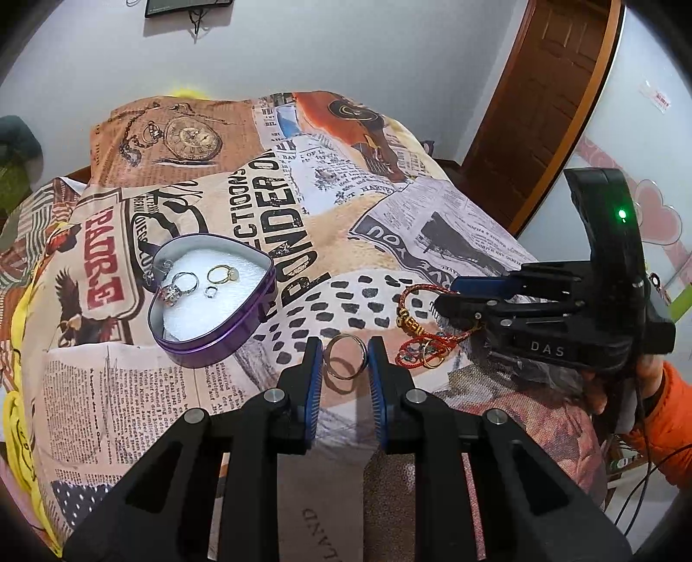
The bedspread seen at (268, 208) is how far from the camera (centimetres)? The bedspread seen at (268, 208) sits about 26.2 centimetres away.
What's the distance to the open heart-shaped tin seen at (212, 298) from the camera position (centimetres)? The depth is 17.1 centimetres.
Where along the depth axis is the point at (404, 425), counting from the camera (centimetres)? It's 7.1 centimetres away.
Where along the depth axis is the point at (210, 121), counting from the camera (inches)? 18.4 inches, roughly.
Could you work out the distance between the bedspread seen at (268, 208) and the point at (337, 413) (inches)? Around 8.3 inches, point to point.
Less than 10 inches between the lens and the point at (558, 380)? Yes.
